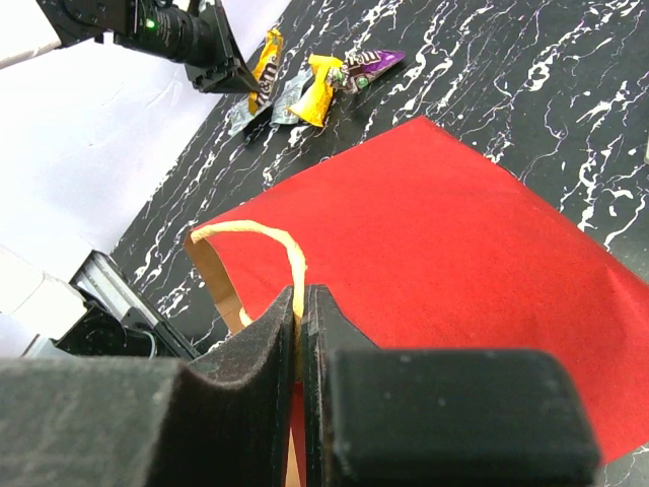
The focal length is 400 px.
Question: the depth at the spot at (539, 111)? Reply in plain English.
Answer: I'd say 45.3 centimeters.

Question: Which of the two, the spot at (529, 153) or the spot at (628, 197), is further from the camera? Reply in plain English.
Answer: The spot at (529, 153), it's more distant.

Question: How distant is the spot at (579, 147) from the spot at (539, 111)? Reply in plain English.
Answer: Just about 6.8 centimeters.

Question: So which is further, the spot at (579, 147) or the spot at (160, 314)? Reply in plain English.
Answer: The spot at (160, 314) sits farther back.

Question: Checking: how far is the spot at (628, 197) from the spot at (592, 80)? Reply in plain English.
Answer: Best guess: 15.3 centimeters.

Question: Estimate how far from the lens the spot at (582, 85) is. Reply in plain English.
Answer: 44.1 centimeters or so.

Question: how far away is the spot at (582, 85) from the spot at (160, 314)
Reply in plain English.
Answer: Around 64.1 centimeters, point to point.

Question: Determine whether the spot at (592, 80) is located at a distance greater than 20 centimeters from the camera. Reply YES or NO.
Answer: YES

